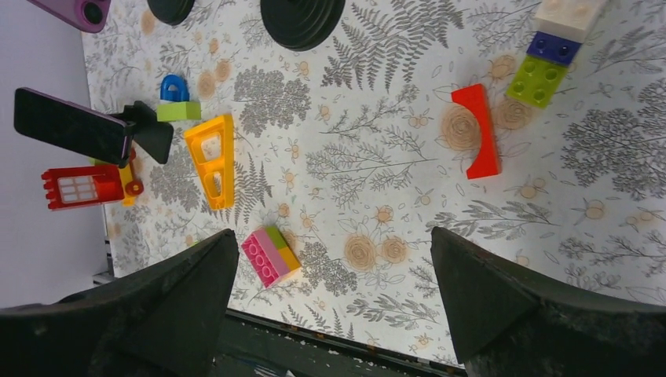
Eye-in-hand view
> If an object sitting exactly at the photo's centre swapped places with the green block at pixel (539, 75), which way would that object move, right or left?
Right.
> Answer true or false: the green block at pixel (539, 75) is to the left of the purple phone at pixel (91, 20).
False.
